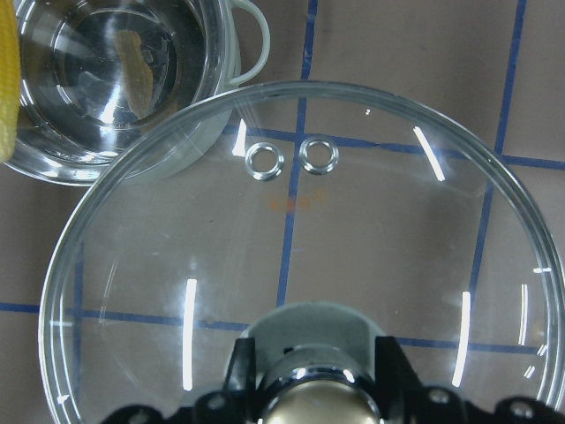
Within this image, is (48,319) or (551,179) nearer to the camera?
(48,319)

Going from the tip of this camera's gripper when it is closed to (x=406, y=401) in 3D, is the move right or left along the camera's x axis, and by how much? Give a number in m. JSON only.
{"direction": "right", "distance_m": 0.023}

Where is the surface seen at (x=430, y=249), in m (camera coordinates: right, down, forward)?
(0.176, 0.045, 0.495)

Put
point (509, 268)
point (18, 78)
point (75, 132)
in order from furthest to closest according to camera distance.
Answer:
point (509, 268)
point (75, 132)
point (18, 78)

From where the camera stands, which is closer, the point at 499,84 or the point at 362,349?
the point at 362,349

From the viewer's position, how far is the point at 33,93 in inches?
15.84

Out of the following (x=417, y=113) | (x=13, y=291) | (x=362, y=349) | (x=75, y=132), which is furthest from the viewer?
(x=13, y=291)

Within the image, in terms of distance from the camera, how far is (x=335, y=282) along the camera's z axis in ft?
1.632

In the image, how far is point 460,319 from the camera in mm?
564

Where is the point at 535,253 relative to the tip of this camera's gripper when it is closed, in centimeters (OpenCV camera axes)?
(10.2, -3.9, 2.5)

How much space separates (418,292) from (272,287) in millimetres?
183

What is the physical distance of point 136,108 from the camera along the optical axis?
42.4cm

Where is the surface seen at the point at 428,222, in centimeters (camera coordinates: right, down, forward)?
(17.1, 1.2, 48.6)

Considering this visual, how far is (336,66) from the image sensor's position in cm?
47.2

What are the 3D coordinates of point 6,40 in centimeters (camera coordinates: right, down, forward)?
(-20.6, -12.8, 30.2)

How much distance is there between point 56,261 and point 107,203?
0.033 m

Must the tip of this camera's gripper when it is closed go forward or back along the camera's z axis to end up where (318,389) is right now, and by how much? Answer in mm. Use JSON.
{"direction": "back", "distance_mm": 32}

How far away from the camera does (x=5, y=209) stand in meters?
0.481

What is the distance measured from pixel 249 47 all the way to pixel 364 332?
0.394 m

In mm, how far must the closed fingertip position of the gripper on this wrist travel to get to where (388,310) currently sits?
373

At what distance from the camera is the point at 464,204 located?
1.565 feet

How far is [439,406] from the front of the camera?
0.348 feet

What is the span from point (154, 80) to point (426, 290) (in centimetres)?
39.8

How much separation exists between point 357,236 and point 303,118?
0.493ft

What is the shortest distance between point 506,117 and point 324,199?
245 mm

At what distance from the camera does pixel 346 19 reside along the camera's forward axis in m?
0.464
